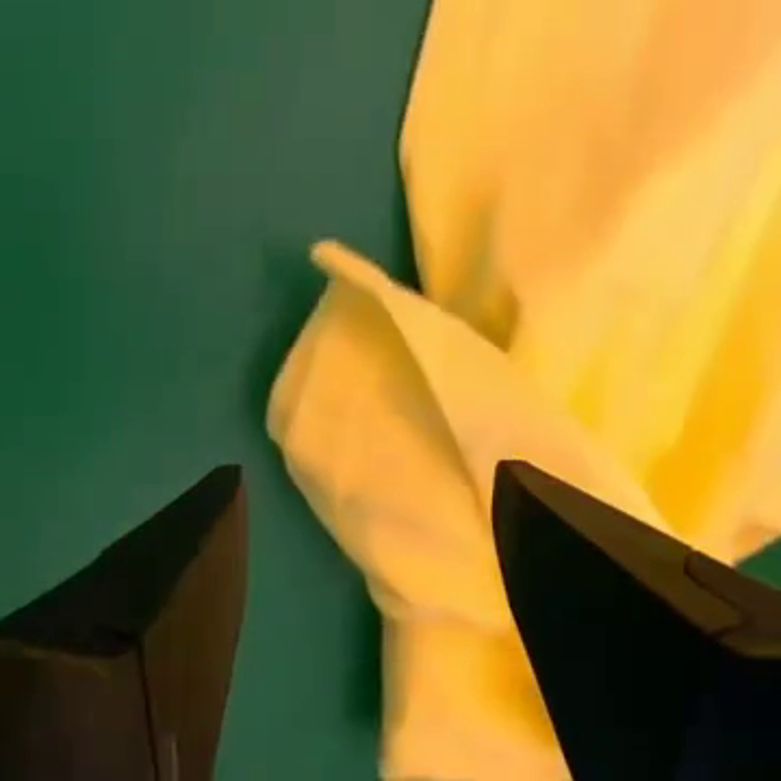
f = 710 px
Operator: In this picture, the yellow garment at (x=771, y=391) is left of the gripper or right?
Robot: right
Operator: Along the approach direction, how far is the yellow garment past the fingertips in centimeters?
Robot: 8.9
